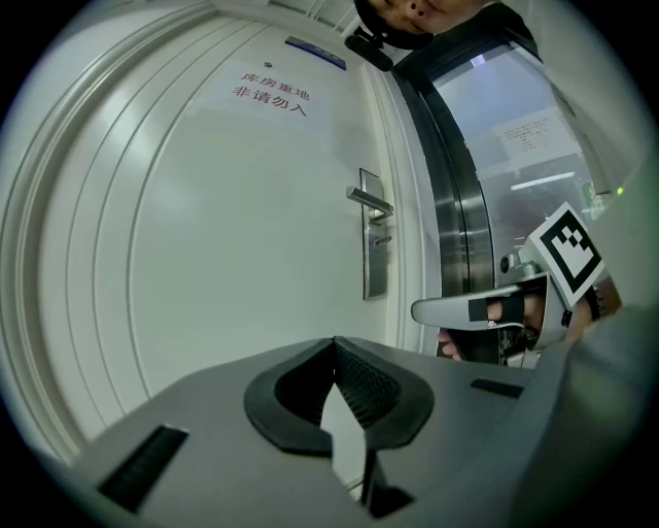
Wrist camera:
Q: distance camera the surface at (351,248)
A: The picture puts the surface at (351,248) at a depth of 33.4 centimeters.
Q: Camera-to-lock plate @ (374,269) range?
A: The lock plate @ (374,269) is at a depth of 35.4 centimeters.
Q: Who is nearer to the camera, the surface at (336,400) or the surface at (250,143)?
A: Of the surface at (336,400) and the surface at (250,143), the one in front from the camera's view is the surface at (250,143).
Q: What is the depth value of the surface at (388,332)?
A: Measured from the camera, the surface at (388,332) is 36.8 centimeters away.
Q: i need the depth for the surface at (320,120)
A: From where the picture was taken, the surface at (320,120) is about 31.8 centimeters away.
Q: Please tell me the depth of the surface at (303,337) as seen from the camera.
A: The range from the camera to the surface at (303,337) is 26.0 centimeters.
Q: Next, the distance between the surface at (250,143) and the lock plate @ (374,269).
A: The vector from the surface at (250,143) to the lock plate @ (374,269) has a length of 36.9 centimeters.
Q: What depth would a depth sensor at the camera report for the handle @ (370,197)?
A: The estimated depth of the handle @ (370,197) from the camera is 28.0 centimeters.
